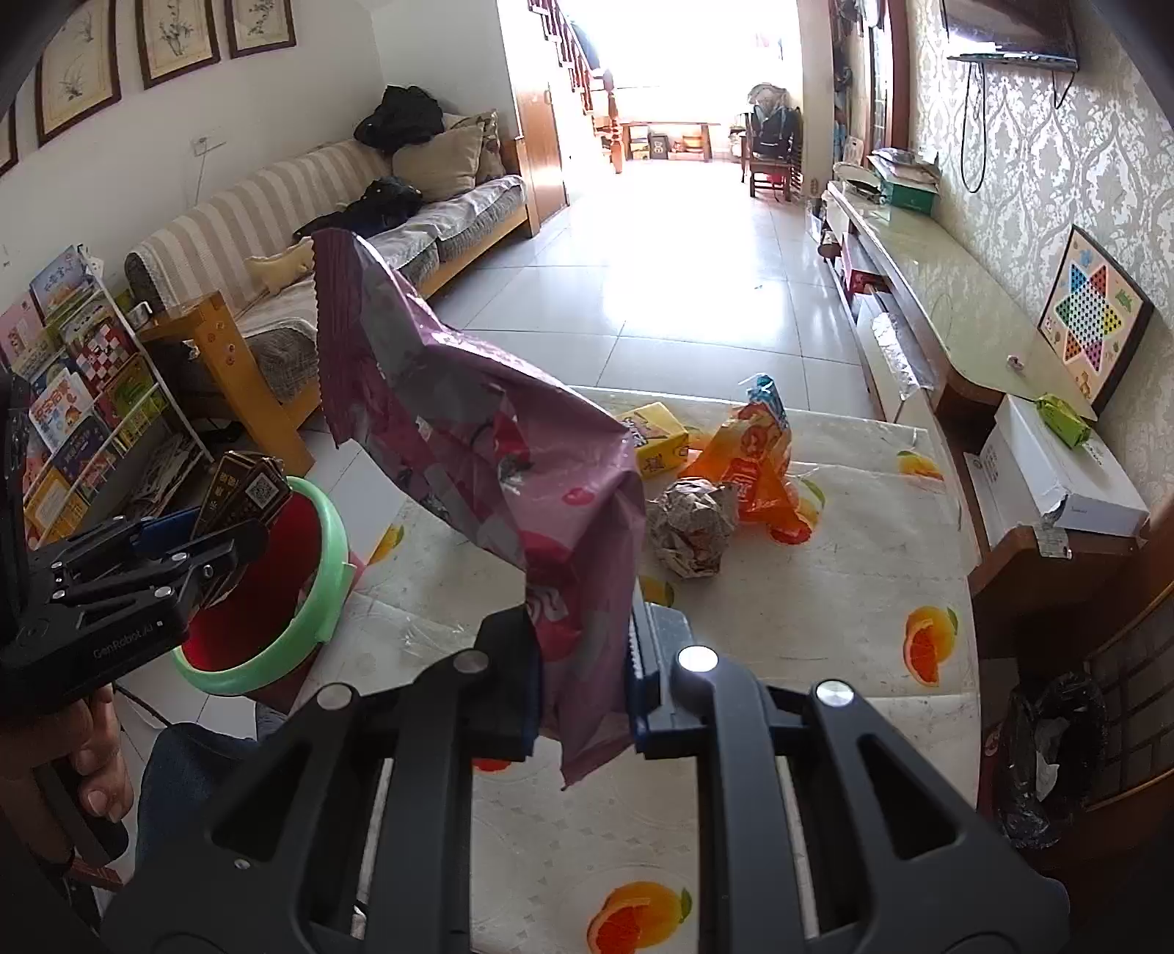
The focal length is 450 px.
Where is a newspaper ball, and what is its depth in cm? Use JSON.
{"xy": [695, 514], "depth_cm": 29.6}
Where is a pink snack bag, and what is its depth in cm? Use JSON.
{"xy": [478, 435], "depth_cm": 9.5}
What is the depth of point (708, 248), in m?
1.921
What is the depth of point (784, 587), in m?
0.313
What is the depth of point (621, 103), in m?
3.429
